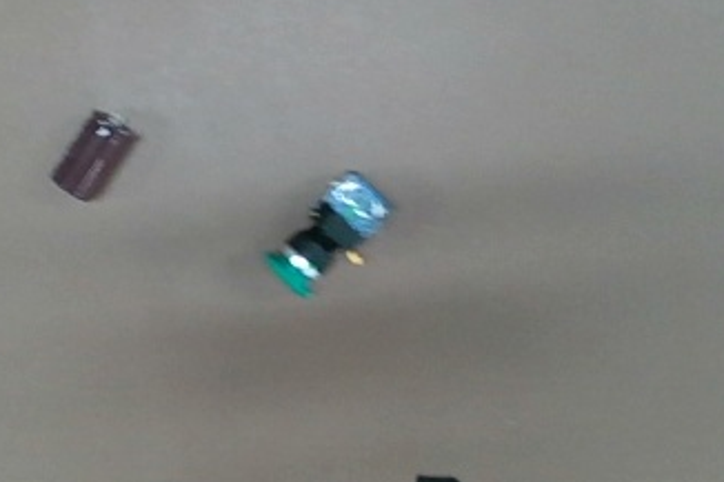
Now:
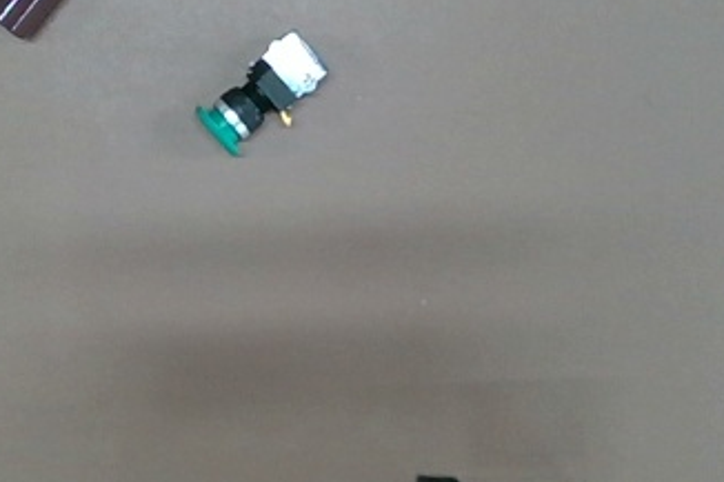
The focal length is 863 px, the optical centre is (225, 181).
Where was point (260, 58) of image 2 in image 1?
[322, 200]
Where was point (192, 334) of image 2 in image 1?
[280, 472]
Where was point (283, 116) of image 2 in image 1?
[349, 255]
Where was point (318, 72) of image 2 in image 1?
[381, 210]
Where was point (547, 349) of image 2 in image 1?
[645, 463]
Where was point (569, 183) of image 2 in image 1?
[650, 293]
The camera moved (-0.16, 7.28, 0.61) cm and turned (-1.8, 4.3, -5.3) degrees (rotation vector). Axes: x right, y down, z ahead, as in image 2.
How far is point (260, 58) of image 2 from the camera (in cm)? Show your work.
Match in image 1: (322, 200)
Lens distortion: small
Without the rotation = (322, 200) rotated by (1.8, -4.3, 5.3) degrees = (256, 179)
Parallax in y = 179 - 58 = 121 px
Pixels from centre = 179 - 181 = -2 px
Depth = (focal length · move down - pixels from centre · move ahead) / parallax = (863 · 7.28 - (-2) · 0.61) / 121 = (6282.64 - (-1.22)) / 121 = 6283.86 / 121 = 51.9 cm
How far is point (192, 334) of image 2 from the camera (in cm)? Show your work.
Match in image 1: (280, 472)
Lens distortion: small
Without the rotation = (280, 472) rotated by (1.8, -4.3, 5.3) degrees = (189, 443)
Parallax in y = 443 - 334 = 109 px
Pixels from centre = 443 - 181 = 262 px
Depth = (focal length · move down - pixels from centre · move ahead) / parallax = (863 · 7.28 - 262 · 0.61) / 109 = (6282.64 - 159.82) / 109 = 6122.82 / 109 = 56.2 cm
